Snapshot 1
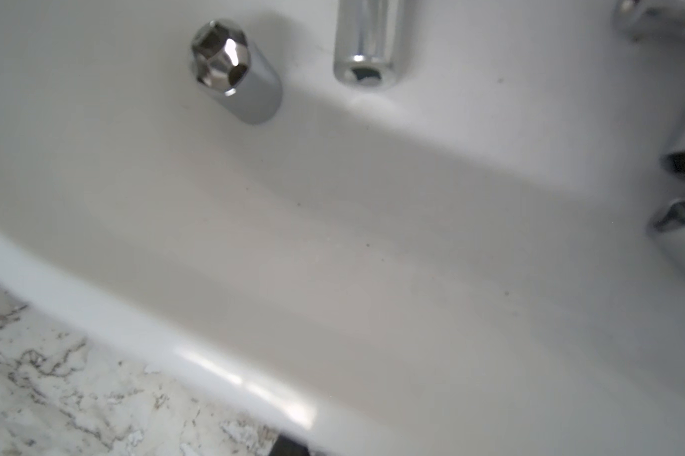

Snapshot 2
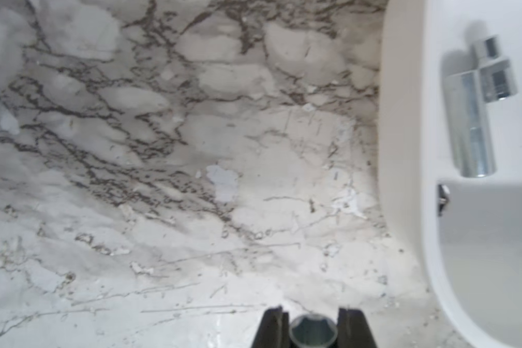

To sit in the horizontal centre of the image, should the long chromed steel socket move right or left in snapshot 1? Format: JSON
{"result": "right"}

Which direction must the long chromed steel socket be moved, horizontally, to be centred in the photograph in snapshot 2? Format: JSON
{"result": "left"}

